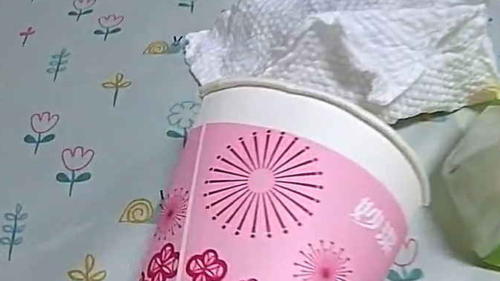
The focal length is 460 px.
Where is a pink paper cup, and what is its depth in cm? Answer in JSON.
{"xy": [277, 244], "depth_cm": 11.7}
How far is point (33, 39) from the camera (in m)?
0.231
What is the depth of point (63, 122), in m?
0.196
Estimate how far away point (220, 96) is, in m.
0.152
